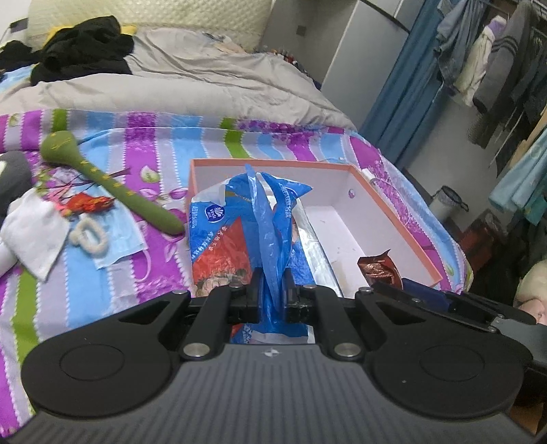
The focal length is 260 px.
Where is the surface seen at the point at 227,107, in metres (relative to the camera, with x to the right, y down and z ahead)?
(-0.127, -0.303, 0.670)

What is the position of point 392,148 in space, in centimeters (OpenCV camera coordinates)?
(109.9, -61.2, 211.4)

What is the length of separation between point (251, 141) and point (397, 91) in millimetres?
2005

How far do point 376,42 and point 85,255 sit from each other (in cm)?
225.7

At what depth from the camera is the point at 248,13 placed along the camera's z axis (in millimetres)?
1452

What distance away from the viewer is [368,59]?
5.673ft

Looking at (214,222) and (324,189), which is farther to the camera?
(324,189)

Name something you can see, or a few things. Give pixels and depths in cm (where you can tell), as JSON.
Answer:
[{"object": "tissue pack", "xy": [236, 236], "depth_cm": 15.8}, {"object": "white cloth", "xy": [32, 236]}, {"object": "green massage stick", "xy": [113, 186], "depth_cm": 41.0}, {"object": "striped bedsheet", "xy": [103, 294], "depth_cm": 29.2}, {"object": "blue face mask", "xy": [120, 246], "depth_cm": 35.7}, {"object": "cream hair tie", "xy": [88, 236]}]

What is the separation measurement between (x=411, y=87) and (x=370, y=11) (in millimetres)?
804

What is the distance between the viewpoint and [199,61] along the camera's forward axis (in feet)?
2.76

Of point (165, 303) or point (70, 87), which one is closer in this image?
point (165, 303)

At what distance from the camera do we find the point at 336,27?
1506mm

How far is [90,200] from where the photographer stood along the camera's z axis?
35.3 cm

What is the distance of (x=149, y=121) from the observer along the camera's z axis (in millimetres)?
557

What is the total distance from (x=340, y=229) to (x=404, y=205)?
28.9 cm

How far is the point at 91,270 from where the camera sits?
1.024 ft

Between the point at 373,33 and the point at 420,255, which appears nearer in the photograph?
the point at 420,255

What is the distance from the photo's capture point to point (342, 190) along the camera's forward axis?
555 mm
